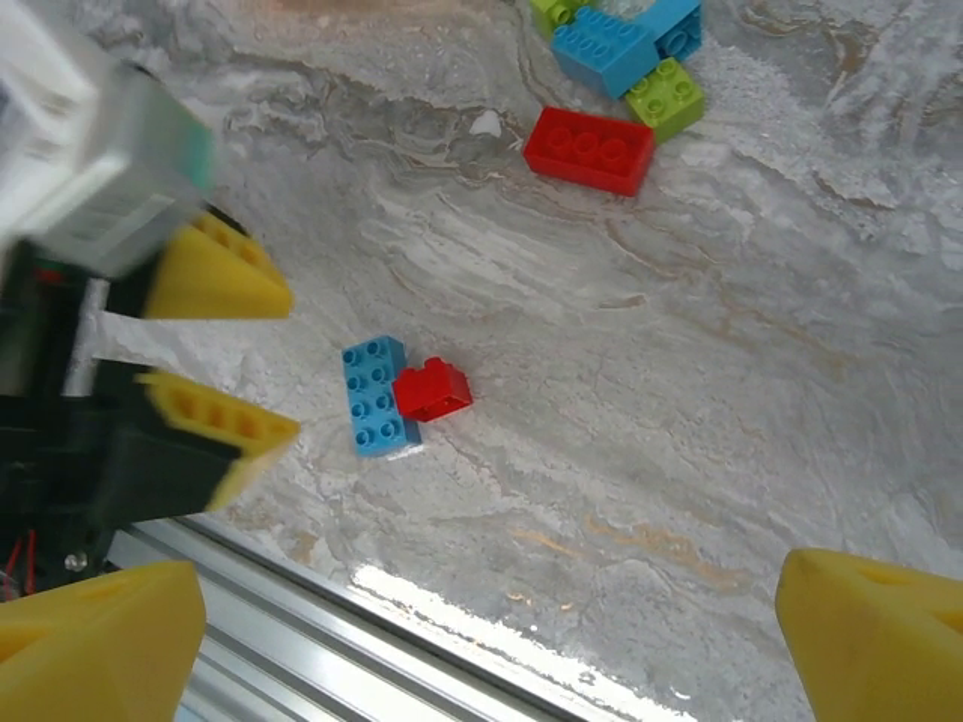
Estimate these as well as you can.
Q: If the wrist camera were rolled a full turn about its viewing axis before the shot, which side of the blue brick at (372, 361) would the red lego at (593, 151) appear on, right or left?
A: Right.
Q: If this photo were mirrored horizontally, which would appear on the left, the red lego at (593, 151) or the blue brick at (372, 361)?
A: The red lego.
